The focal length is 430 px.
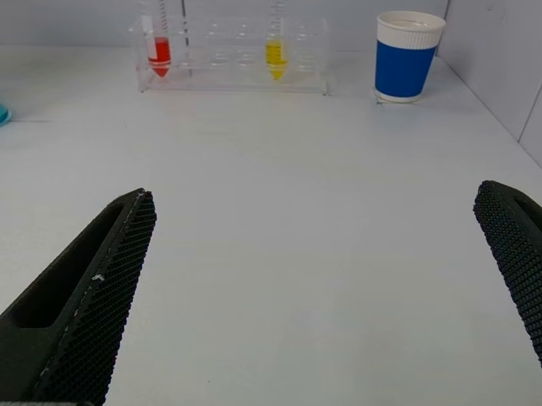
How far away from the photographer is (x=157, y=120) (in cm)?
47.9

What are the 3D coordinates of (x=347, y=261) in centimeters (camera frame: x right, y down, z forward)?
(5.5, 4.2, 30.2)

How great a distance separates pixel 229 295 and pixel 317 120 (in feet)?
0.89

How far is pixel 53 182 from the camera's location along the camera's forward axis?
0.38 meters

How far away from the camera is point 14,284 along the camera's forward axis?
284 millimetres

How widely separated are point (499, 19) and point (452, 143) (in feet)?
0.58

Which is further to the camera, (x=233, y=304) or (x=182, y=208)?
(x=182, y=208)

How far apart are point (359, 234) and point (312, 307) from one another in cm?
8.3

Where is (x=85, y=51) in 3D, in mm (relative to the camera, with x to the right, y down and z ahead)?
(-285, -232, 666)

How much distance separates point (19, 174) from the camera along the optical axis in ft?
1.28

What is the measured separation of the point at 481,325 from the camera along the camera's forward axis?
0.26 metres

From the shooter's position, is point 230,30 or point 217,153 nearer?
point 217,153

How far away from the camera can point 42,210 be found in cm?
34.9

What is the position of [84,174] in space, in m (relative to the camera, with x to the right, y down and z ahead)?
(-0.169, -0.026, 0.391)

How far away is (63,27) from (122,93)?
0.24 m

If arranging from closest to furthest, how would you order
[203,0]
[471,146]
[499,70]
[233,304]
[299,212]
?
[233,304], [299,212], [471,146], [499,70], [203,0]

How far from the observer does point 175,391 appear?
223mm

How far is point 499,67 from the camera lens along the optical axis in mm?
493

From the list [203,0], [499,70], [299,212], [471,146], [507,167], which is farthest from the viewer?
[203,0]

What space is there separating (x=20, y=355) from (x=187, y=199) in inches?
11.49

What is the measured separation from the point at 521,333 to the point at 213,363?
18.6cm

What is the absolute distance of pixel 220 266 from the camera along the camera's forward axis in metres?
0.30

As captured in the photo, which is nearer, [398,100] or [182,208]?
[182,208]
